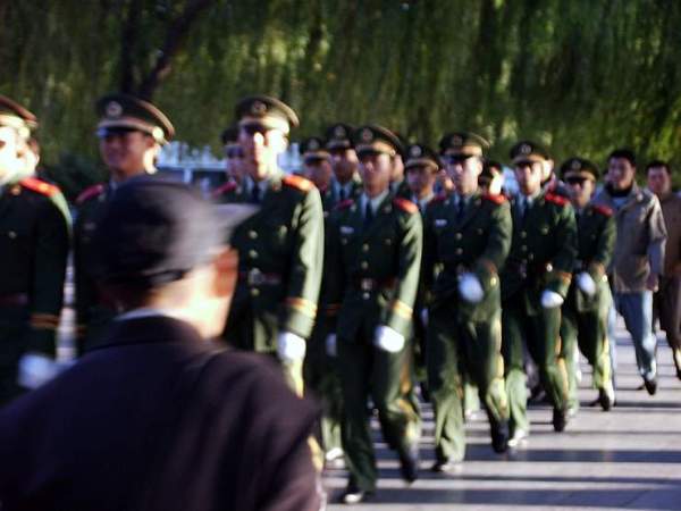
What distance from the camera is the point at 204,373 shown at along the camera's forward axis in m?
3.46

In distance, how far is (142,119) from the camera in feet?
33.1

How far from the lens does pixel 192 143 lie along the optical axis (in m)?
22.6

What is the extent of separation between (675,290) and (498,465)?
6.22 m

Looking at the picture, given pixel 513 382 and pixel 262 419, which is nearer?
pixel 262 419

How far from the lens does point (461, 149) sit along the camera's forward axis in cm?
1362

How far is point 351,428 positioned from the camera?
11844mm

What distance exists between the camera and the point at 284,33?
70.6 ft

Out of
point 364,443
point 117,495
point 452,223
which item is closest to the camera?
point 117,495

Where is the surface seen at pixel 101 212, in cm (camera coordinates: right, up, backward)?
(-37, 7, -371)

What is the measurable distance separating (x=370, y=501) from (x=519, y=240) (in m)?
4.49

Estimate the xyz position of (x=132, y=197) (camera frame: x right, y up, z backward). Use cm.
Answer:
(-32, 9, -364)

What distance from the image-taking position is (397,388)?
466 inches

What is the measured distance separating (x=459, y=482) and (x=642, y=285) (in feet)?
20.6

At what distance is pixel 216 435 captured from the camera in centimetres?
340

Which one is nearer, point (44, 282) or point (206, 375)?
point (206, 375)

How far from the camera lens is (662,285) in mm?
19724

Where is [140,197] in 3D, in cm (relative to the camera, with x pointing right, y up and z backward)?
(-30, 9, -363)

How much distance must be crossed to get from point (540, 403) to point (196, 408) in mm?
15115

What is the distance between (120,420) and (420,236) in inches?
344

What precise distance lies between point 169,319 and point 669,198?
17.0m

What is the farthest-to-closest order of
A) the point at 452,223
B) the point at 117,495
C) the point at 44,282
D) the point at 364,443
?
the point at 452,223, the point at 364,443, the point at 44,282, the point at 117,495
